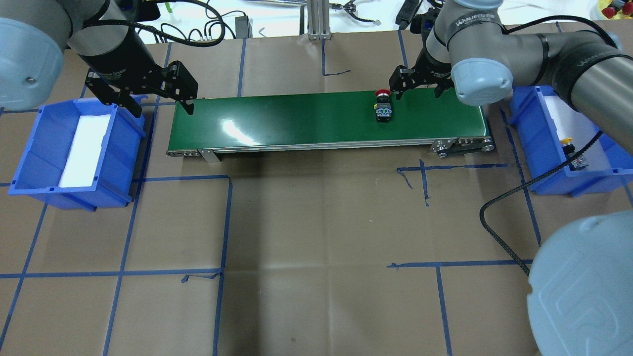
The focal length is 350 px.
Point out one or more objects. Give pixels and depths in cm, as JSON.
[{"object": "black power adapter", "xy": [244, 28], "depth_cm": 121.0}]
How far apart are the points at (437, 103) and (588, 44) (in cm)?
42.2
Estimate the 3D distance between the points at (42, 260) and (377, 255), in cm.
80.1
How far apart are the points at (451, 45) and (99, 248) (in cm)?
87.6
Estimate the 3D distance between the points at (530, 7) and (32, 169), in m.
1.554
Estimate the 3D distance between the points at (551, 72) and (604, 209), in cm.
52.2
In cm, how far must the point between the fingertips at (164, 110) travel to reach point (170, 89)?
7.6
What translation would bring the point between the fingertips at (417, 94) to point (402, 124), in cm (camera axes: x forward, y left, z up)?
5.9, 1.9, -5.9
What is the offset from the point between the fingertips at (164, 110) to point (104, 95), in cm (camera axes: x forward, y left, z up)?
-6.4, 6.3, 1.1
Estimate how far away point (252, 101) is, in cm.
90.2
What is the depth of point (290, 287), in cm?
77.0
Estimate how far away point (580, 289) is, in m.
0.218
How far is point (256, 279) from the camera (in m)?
0.785
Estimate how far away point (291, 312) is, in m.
0.749
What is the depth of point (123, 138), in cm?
87.7
